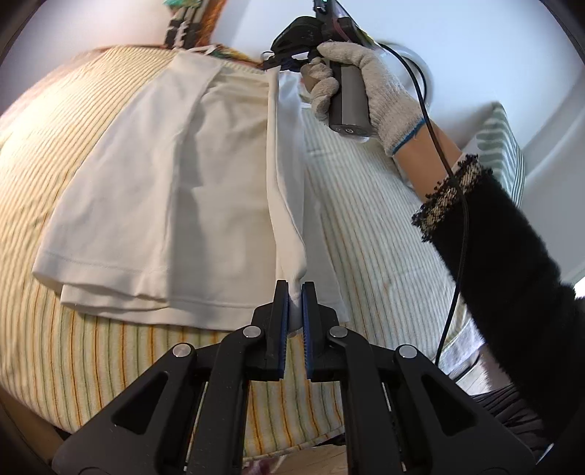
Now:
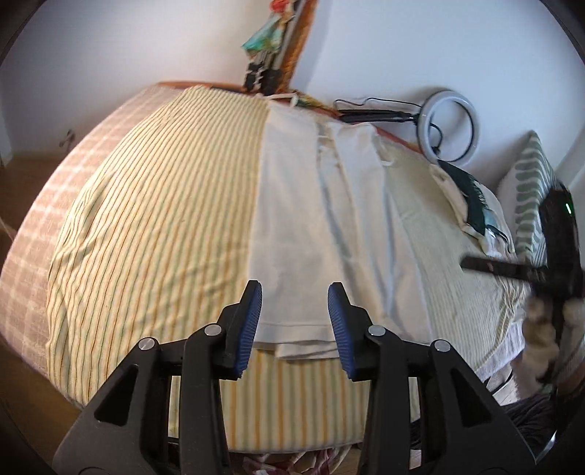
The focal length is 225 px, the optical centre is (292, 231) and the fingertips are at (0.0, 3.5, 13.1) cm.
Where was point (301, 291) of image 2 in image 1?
[113, 221]
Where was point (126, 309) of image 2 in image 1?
out of view
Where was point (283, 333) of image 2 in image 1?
[70, 271]
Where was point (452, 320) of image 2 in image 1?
[383, 291]
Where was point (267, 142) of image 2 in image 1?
[153, 81]
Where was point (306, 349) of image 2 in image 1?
[97, 299]
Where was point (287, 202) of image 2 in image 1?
[143, 129]
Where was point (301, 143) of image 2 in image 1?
[192, 80]
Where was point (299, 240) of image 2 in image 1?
[136, 164]
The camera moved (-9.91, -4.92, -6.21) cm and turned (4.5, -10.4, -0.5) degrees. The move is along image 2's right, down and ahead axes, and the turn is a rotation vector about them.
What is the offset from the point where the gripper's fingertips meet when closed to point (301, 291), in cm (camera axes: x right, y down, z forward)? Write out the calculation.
In image 1: (113, 221)
Lens distortion: too large to triangulate
Estimated depth ≈ 18.6 cm
Right of the camera ≈ 0.8 cm
Down from the camera ≈ 5.1 cm
From the fingertips = (right, down, depth) - fingertips = (0.8, 5.1, 18.6) - (0.0, 3.5, 13.1) = (0.8, 1.6, 5.5) cm
If I closed now, would that point be between the fingertips? no
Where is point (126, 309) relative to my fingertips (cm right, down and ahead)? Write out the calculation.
In image 1: out of view, so can't triangulate
Estimated depth ≈ 13.6 cm
Right of the camera ≈ -13.3 cm
Down from the camera ≈ 6.2 cm
From the fingertips = (right, down, depth) - fingertips = (-13.3, 6.2, 13.6) - (0.0, 3.5, 13.1) = (-13.3, 2.7, 0.5) cm
If I closed now, would that point be between the fingertips? no
